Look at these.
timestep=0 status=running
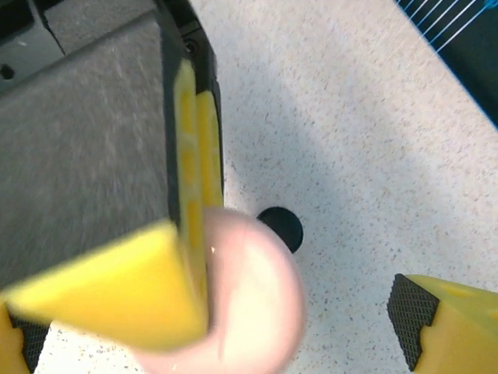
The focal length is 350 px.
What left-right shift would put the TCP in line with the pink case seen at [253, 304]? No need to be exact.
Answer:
8 millimetres right
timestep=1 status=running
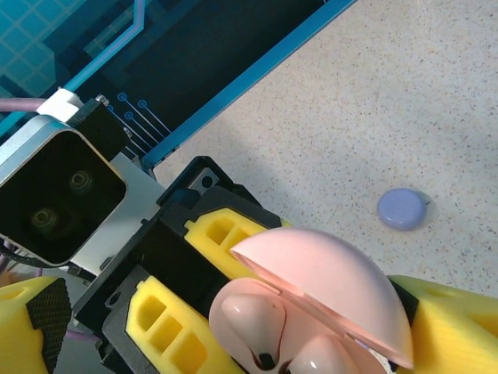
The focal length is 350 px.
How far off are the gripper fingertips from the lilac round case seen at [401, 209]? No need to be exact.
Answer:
359 millimetres
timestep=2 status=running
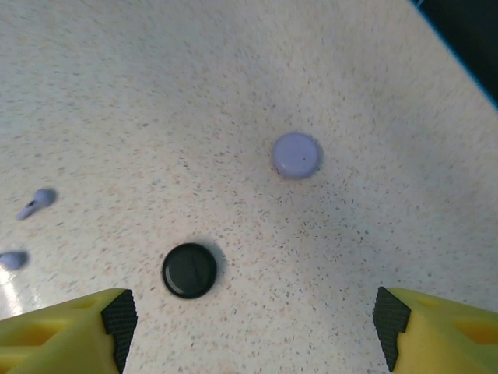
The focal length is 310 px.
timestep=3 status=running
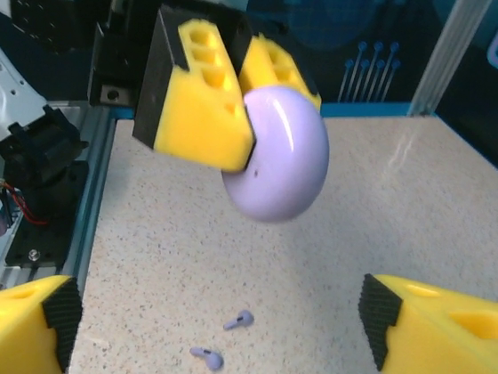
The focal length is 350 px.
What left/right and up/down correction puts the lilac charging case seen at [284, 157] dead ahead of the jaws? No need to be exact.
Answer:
20 millimetres right, then 26 millimetres up
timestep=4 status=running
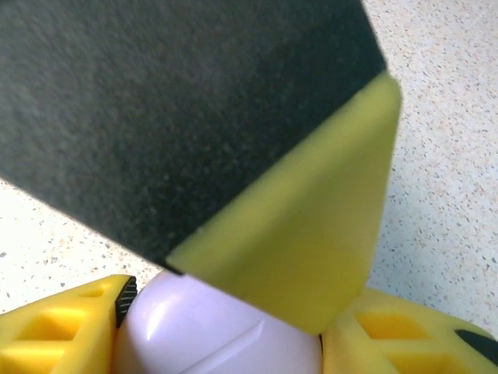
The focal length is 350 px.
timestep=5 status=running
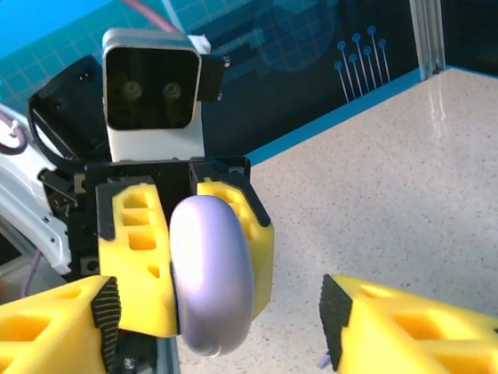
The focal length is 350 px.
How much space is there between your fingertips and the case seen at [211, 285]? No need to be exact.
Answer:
3 millimetres
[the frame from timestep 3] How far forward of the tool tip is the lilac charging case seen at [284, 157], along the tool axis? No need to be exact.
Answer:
29 millimetres
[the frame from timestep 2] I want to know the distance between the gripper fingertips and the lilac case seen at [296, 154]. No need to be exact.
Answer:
245 millimetres
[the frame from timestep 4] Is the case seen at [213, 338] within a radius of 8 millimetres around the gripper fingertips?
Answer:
no
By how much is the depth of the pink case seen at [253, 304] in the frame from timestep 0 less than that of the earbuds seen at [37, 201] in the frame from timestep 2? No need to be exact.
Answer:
193 millimetres
